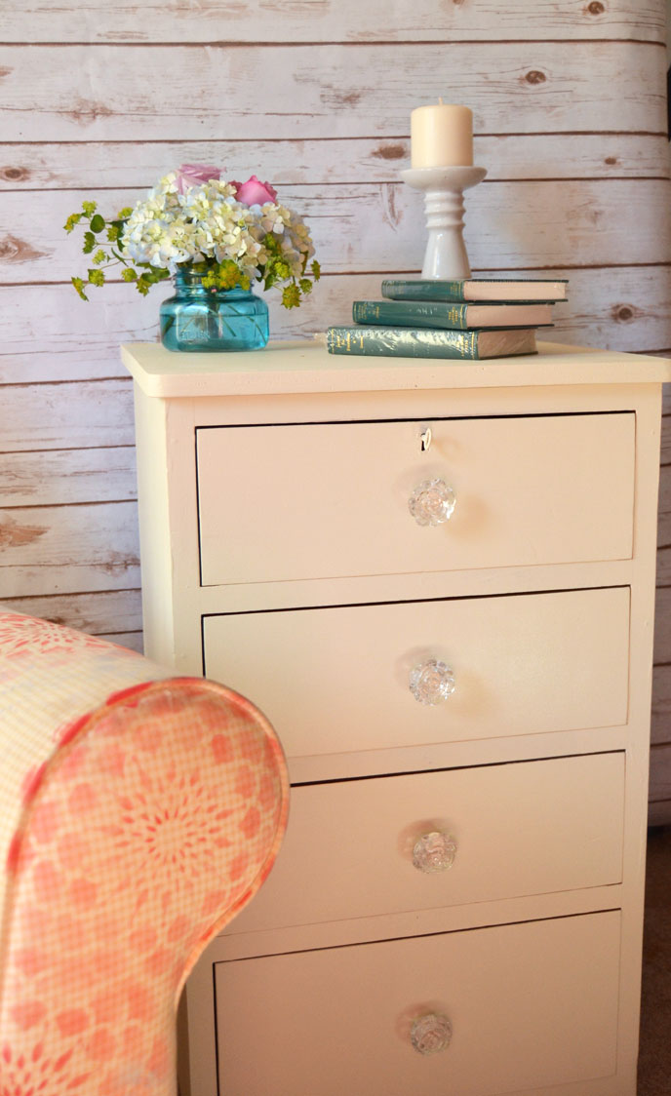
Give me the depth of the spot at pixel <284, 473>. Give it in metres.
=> 1.57
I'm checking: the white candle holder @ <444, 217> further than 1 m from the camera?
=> yes
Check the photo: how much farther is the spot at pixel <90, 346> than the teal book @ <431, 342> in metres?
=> 0.33
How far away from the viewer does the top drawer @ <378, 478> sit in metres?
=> 1.59
